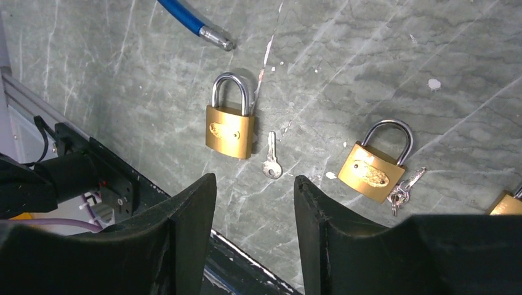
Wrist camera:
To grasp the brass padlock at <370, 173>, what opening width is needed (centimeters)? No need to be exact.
4cm

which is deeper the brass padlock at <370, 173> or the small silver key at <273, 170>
the small silver key

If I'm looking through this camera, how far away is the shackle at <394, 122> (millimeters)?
172mm

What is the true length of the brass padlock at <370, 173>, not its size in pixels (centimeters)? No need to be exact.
6cm

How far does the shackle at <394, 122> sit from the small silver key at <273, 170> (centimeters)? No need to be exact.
11cm

